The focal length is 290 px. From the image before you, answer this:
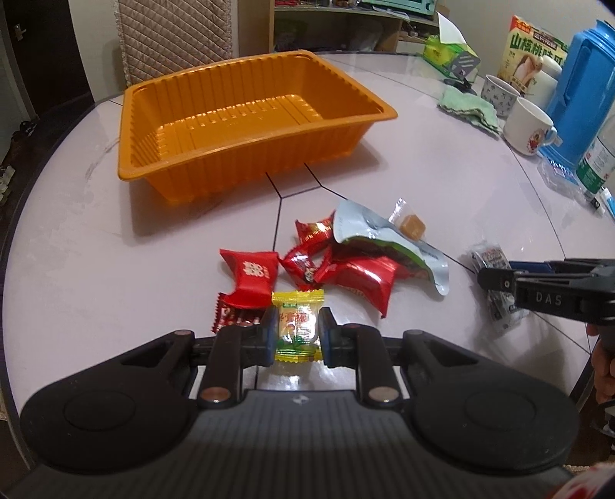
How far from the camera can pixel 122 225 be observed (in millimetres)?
248

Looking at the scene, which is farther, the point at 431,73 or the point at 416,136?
the point at 431,73

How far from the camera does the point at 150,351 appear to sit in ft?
0.259

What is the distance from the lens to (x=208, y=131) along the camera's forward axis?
1.102ft

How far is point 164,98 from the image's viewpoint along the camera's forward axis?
32.0 centimetres

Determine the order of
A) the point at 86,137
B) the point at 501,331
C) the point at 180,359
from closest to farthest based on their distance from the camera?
1. the point at 180,359
2. the point at 501,331
3. the point at 86,137

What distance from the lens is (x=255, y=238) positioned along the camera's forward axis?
0.251 metres

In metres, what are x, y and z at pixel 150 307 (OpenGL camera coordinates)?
(-0.122, -0.052, -0.206)

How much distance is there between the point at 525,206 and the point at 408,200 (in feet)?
0.663

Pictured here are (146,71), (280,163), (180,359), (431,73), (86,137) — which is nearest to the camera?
(180,359)

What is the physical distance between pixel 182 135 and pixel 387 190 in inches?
10.34

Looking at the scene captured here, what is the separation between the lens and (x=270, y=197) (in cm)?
27.9

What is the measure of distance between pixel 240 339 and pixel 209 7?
1156 millimetres

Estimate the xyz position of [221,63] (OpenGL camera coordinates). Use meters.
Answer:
(-0.109, 0.249, -0.329)

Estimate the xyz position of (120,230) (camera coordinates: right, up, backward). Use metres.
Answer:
(-0.179, 0.013, -0.245)

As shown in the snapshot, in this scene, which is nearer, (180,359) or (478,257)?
(180,359)

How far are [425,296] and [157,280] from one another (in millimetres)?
229

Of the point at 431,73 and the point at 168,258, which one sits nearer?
the point at 168,258

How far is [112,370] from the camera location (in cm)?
6.1

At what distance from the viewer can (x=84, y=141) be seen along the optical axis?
331 mm

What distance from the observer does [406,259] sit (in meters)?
0.211

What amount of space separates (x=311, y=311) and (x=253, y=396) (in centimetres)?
9.0

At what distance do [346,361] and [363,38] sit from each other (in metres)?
1.457
